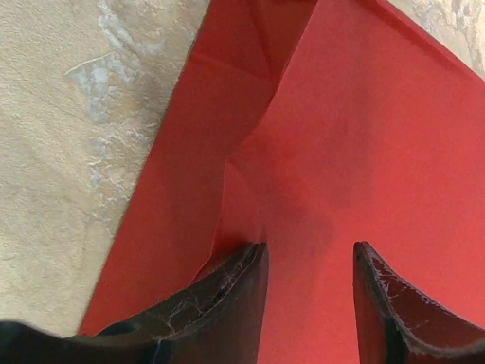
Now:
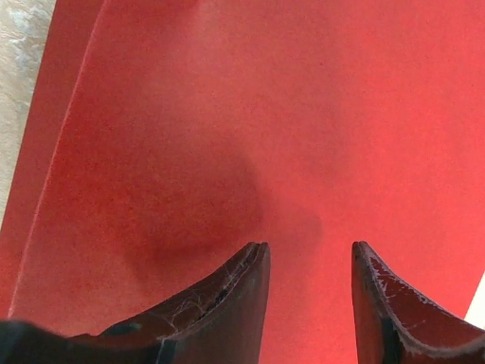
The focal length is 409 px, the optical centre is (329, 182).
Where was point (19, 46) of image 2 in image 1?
[95, 168]
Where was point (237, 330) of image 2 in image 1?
on the gripper
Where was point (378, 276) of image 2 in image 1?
on the gripper
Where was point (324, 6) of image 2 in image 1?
[371, 151]
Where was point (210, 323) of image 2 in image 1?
on the gripper
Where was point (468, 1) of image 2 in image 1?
out of view
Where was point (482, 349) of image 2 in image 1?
on the gripper
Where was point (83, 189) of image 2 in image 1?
hidden
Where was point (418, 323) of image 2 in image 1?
on the gripper
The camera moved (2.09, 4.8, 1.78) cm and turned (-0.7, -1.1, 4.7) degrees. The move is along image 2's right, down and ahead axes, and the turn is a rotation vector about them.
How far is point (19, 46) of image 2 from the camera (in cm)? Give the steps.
Same point in image 1: (95, 168)
Lens distortion: too large to triangulate
Depth ≈ 14.3 cm
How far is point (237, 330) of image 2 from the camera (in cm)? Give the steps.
Same point in image 1: it moves with the camera, so can't triangulate
Depth ≈ 9.4 cm
